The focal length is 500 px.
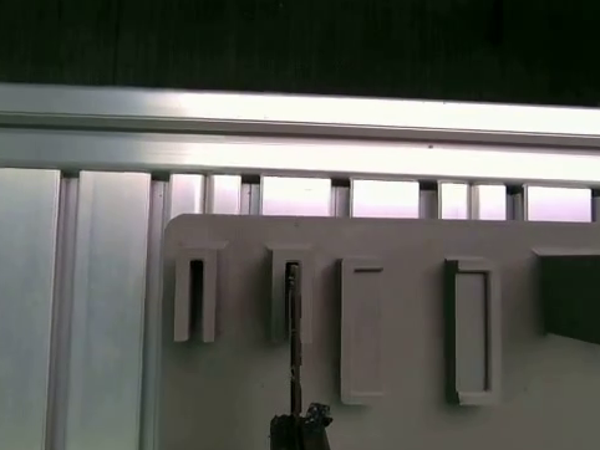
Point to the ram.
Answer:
(293,337)

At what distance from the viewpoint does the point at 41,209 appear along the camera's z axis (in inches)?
8.07

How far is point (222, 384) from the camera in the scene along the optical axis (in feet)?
0.667

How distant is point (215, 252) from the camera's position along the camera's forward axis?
0.186 metres

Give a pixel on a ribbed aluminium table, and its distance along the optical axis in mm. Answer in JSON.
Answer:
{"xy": [16, 354], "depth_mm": 200}

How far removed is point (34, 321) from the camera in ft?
0.661

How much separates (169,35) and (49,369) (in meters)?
0.964

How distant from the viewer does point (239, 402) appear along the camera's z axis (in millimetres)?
204

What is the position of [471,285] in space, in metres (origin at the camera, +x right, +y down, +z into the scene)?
(0.070, 0.025, 0.207)

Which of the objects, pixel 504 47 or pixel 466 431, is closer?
pixel 466 431

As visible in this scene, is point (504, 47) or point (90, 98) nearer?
point (90, 98)

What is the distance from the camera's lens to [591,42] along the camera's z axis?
1139 millimetres

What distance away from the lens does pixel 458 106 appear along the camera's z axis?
0.748 ft

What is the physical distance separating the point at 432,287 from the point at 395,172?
53mm

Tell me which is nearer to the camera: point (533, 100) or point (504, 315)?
point (504, 315)

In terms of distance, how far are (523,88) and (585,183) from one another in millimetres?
986

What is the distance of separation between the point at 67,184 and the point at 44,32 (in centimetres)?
99.0

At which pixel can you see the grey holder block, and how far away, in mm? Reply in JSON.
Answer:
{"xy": [400, 418], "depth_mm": 210}

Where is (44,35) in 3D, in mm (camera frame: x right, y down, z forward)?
(-543, -404, 1004)

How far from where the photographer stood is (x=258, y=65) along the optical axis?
41.09 inches
